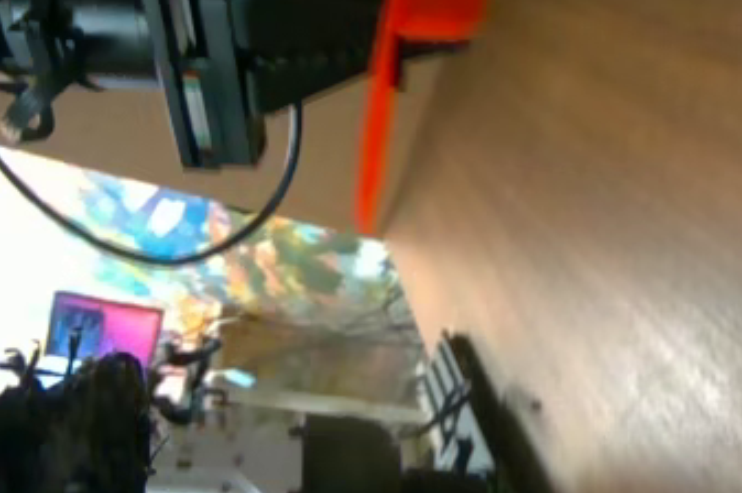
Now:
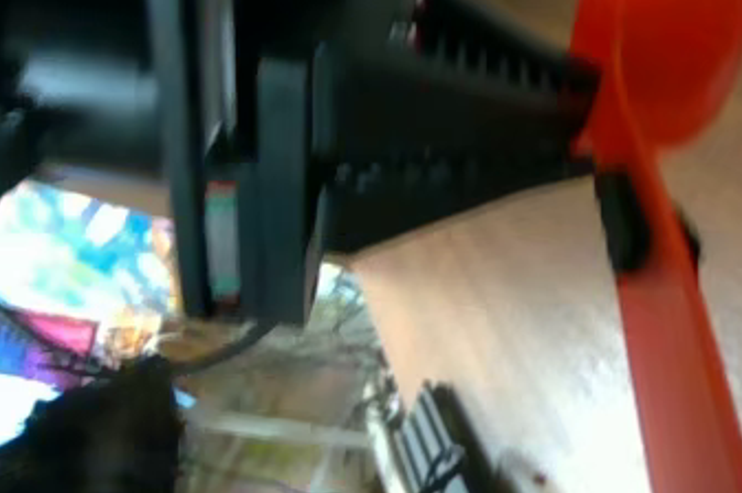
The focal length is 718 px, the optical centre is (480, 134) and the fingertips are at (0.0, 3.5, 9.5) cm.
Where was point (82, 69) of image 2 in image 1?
[105, 14]
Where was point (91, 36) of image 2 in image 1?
out of view
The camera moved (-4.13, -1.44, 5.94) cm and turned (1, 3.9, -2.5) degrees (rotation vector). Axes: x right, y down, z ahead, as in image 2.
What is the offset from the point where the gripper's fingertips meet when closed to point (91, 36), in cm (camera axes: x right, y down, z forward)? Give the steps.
In image 1: out of view, so can't triangulate
Estimated depth ≈ 12.9 cm
Right of the camera = (x − centre x) × depth / focal length = (91 − 480) × 12.9 / 718 = -7.0 cm
Down from the camera = (y − centre y) × depth / focal length = (36 − 134) × 12.9 / 718 = -1.8 cm
Offset = (right, down, depth) − fingertips = (-7.0, -1.8, 12.9) − (0.0, 3.5, 9.5) = (-7.0, -5.3, 3.4) cm
If I closed now, would that point be between the fingertips? no
